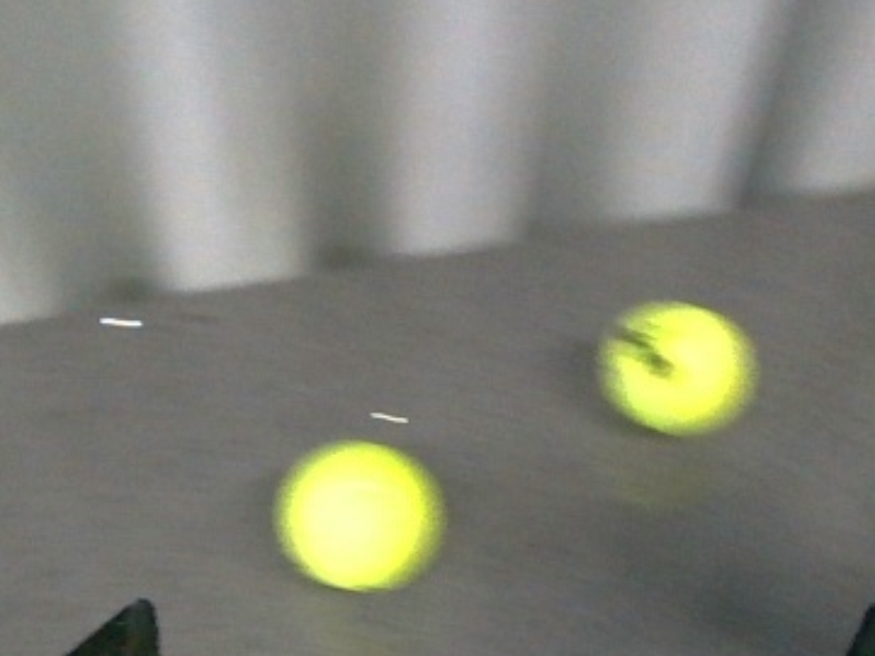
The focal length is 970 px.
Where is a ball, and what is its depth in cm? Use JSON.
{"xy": [358, 511], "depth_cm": 42.1}
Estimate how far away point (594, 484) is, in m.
0.510
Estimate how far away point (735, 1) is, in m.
0.558
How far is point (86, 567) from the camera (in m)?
0.476
